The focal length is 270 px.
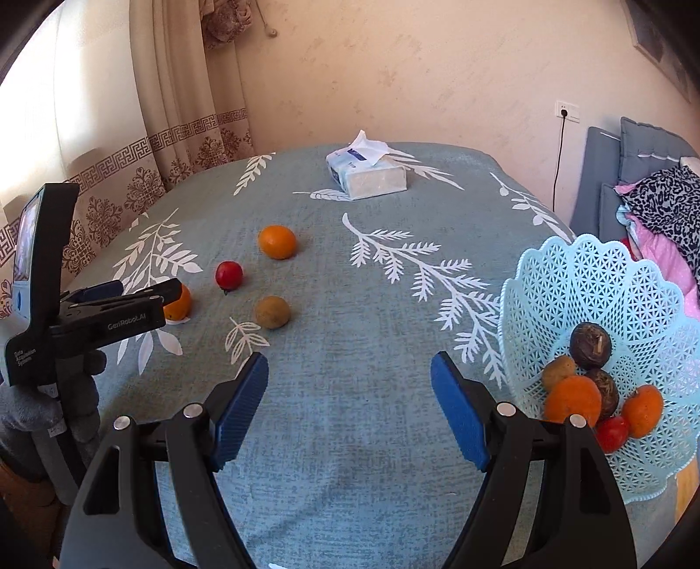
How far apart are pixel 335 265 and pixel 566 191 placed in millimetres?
1531

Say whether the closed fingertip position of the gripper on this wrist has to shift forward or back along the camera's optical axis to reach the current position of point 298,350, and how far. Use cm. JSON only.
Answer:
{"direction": "forward", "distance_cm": 7.1}

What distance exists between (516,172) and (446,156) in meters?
0.905

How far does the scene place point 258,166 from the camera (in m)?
0.519

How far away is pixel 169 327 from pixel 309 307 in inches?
5.86

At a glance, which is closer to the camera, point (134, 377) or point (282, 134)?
point (134, 377)

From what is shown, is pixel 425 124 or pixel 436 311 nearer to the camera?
pixel 436 311

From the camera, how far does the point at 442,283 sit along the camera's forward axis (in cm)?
23.7

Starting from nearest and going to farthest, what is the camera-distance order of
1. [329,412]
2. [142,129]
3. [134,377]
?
[329,412] → [134,377] → [142,129]

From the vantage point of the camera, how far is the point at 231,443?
0.069 m

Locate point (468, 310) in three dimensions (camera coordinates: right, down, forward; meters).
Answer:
(0.102, 0.020, 0.209)

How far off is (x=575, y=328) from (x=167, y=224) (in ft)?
1.914

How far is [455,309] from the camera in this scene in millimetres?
211

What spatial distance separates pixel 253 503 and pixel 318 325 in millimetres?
144

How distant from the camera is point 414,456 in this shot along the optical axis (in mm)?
131

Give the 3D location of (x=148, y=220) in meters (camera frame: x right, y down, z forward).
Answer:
(-0.410, -0.137, 0.434)

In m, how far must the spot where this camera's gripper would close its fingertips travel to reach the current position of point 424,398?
0.068

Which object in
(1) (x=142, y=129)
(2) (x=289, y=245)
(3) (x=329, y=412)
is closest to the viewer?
(3) (x=329, y=412)

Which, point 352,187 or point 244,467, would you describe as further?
point 352,187

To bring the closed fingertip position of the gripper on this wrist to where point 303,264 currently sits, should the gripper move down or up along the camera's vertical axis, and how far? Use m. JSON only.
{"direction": "up", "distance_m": 0.060}

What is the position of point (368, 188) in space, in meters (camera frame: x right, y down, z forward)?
(0.031, -0.142, 0.367)

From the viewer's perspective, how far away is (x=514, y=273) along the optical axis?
233mm

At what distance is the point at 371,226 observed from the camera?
31.5 cm

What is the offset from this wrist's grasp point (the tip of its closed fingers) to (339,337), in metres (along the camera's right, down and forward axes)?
(-0.007, 0.002, 0.076)

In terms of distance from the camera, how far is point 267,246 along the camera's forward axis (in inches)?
10.99

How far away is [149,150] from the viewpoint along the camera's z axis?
0.483 meters

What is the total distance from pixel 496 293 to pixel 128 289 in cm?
44.3
